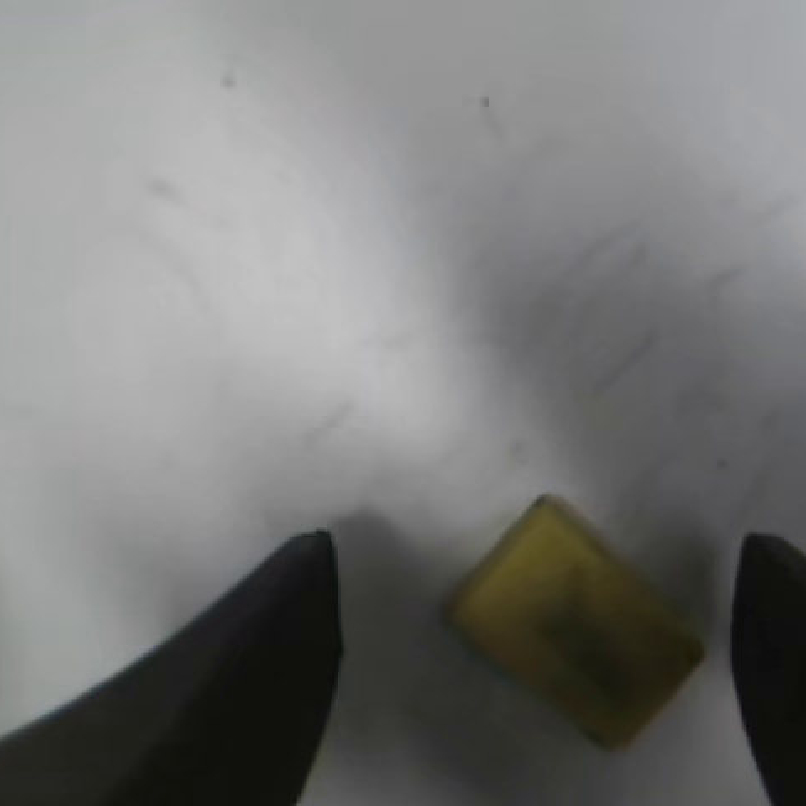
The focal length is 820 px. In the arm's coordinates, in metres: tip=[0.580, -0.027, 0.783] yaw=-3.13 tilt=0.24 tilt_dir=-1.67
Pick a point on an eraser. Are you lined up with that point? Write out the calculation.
Eraser: at (575, 622)
Where the gripper would land: (534, 616)
Error right in the picture ≈ 0.006 m
Error up in the picture ≈ -0.001 m
Picture right, in the arm's axes = (cos(yaw), sin(yaw)) = (cos(-3.13), sin(-3.13)) = (-1.000, -0.012)
Picture up, in the arm's axes = (-sin(yaw), cos(yaw)) = (0.012, -1.000)
Move = error right × picture right + error up × picture up = 0.006 × (-1.000, -0.012) + (-0.001) × (0.012, -1.000) = (-0.006, 0.001) m
Goal = tip + move = (0.580, -0.027) + (-0.006, 0.001) = (0.574, -0.026) m
Length of the move = √((-0.006)² + 0.001²) = 0.006 m
Lined up (within 0.02 m)? 0.006 < 0.02, so yes
